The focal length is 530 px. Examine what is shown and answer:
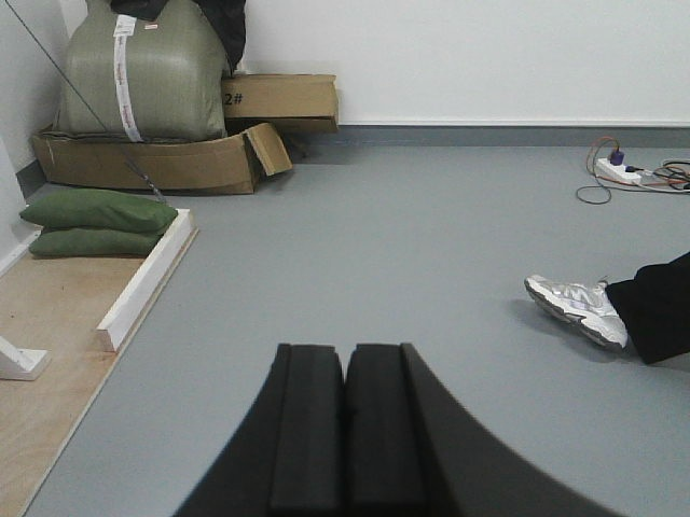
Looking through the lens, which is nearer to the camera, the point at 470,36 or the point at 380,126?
the point at 470,36

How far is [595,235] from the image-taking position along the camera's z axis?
188.8cm

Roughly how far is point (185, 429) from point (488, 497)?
4.112 ft

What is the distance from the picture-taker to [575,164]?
2.40 meters

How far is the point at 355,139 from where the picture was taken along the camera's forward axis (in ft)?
8.63

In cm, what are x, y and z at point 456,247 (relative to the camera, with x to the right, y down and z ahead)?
(38.7, 2.1, 184.2)

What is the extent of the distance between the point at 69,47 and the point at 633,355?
2.15 meters

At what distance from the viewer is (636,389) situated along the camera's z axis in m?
1.29

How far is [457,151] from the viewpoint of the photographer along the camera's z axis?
2.56m

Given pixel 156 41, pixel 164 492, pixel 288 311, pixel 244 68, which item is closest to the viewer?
pixel 164 492

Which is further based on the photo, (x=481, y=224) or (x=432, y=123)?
(x=432, y=123)

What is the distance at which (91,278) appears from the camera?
169.4cm

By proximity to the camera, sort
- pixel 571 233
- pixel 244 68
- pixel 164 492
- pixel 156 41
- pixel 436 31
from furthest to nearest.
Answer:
1. pixel 244 68
2. pixel 436 31
3. pixel 156 41
4. pixel 571 233
5. pixel 164 492

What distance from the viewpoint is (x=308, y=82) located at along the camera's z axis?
90.08 inches

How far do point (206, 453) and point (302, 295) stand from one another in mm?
577

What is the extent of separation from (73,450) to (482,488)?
4.304 ft

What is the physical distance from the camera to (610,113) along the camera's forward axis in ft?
8.16

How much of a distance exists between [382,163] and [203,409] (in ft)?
4.94

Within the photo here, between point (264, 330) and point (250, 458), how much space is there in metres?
1.43

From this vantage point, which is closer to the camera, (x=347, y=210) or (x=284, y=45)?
(x=347, y=210)

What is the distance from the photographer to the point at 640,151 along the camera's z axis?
250.3 cm

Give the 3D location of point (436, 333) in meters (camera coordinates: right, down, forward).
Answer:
(0.252, 0.252, 1.465)

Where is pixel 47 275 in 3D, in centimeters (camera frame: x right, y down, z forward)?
(-93.8, 10.8, 171.7)
